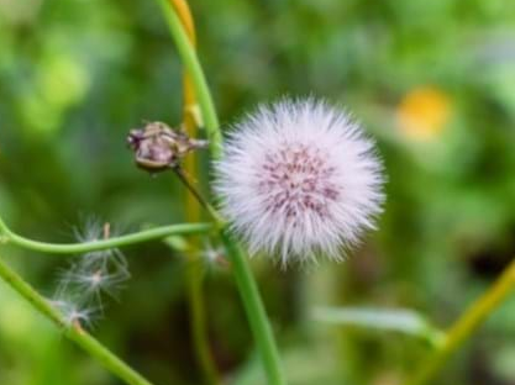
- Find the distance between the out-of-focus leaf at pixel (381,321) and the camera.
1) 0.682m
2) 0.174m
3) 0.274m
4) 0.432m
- 4
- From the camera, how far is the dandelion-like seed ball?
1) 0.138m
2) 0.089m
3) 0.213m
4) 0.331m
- 4
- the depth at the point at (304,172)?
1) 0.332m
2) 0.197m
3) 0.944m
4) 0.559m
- 1
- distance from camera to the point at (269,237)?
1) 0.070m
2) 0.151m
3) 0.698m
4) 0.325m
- 4
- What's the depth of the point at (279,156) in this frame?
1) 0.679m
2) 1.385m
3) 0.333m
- 3
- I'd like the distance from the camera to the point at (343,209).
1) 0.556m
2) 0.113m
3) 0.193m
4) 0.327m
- 4
